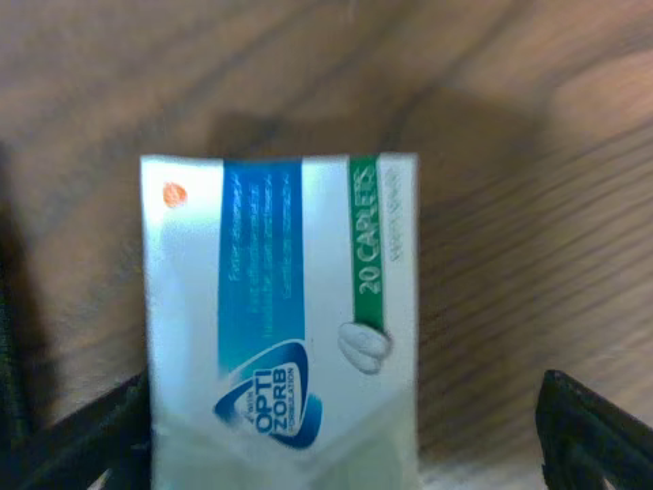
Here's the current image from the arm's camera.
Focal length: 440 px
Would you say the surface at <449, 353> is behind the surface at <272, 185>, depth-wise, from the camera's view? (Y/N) Y
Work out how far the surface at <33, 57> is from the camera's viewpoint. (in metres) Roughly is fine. 0.11 metres
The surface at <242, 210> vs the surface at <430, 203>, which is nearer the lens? the surface at <242, 210>
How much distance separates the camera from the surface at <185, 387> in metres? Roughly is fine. 0.08 metres
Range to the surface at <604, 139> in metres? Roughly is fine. 0.11 metres
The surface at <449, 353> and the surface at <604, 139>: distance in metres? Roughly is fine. 0.07 metres
